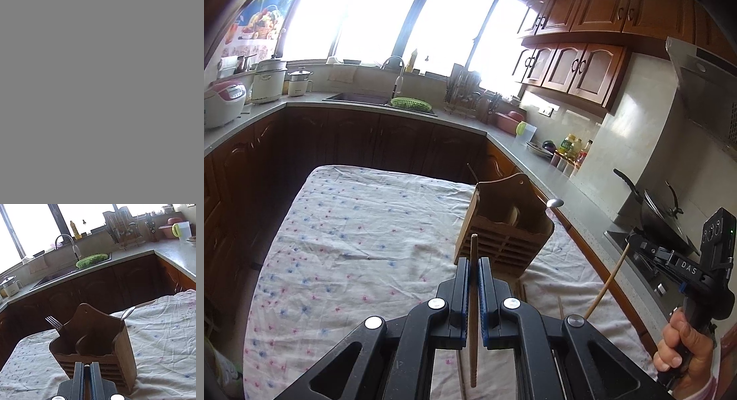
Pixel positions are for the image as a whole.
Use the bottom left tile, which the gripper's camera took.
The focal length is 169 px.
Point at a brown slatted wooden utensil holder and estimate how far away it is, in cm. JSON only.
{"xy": [97, 346], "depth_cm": 30.7}
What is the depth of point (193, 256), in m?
0.69
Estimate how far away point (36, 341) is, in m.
0.66
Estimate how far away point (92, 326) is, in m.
0.32
